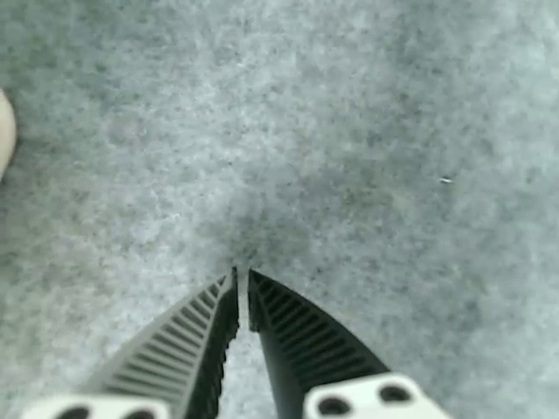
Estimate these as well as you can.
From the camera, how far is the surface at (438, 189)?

It's about 11.9 centimetres away.

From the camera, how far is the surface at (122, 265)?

It's about 11.9 centimetres away.

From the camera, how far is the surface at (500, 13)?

It's about 11.0 centimetres away.

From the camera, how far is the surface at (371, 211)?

It's about 12.0 centimetres away.

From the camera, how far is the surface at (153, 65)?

It's about 10.8 centimetres away.

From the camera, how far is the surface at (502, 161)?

It's about 11.8 centimetres away.

